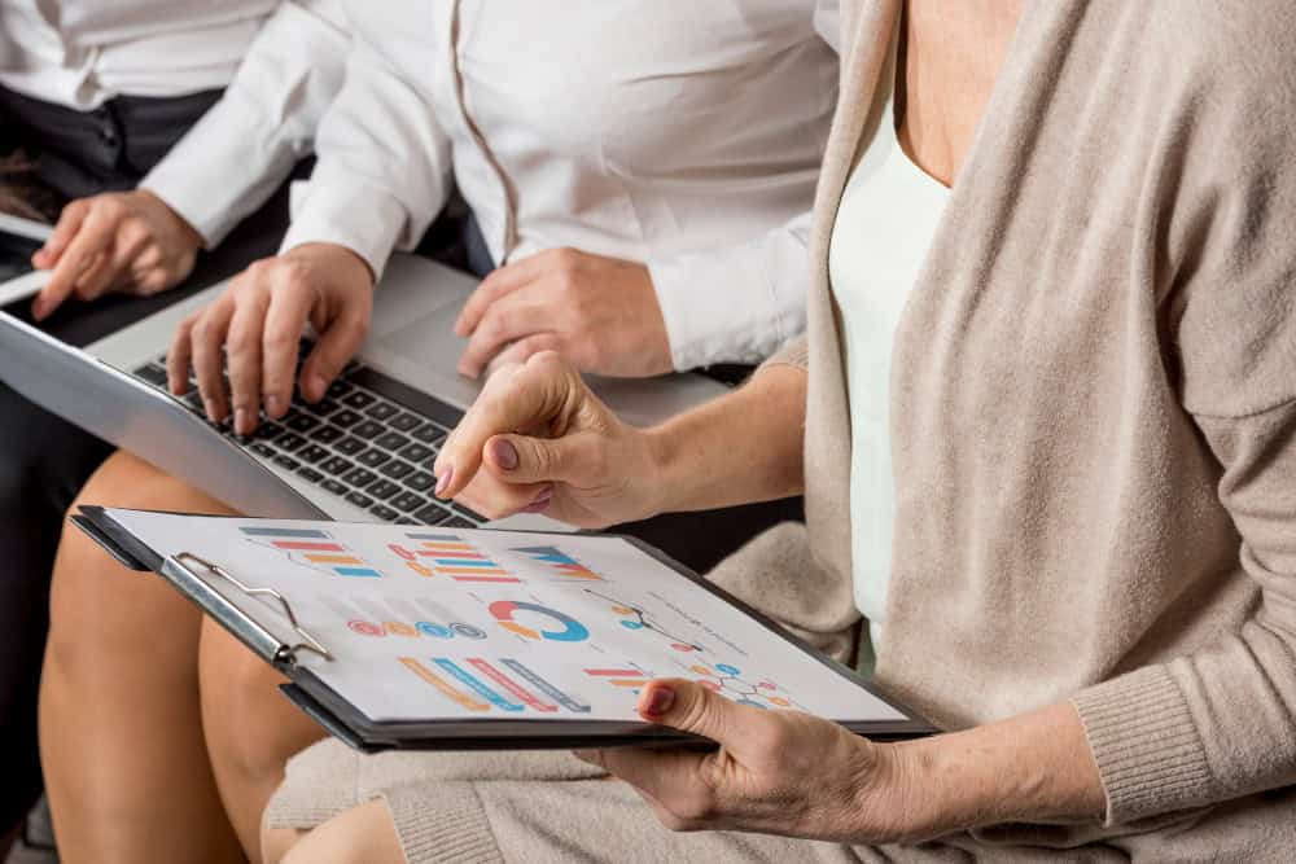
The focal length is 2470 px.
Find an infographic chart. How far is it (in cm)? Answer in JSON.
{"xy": [497, 621], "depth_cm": 107.2}
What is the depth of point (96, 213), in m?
1.68
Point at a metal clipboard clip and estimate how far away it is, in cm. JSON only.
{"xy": [252, 626], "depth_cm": 97.8}
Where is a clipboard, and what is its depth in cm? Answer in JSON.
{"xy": [428, 733], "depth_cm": 94.0}
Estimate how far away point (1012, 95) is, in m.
1.08
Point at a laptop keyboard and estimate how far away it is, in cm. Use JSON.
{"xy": [355, 443], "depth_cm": 146.6}
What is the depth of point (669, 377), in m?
1.56
